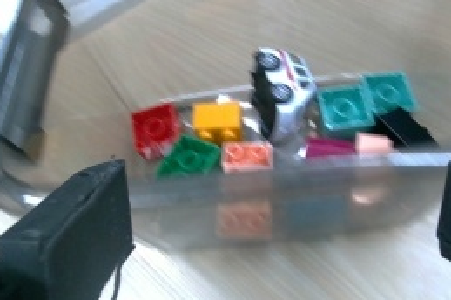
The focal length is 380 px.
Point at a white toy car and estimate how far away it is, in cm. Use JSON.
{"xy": [284, 88], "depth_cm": 24.8}
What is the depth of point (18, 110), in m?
0.163
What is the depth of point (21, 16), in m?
0.185
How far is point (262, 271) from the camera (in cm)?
23.9
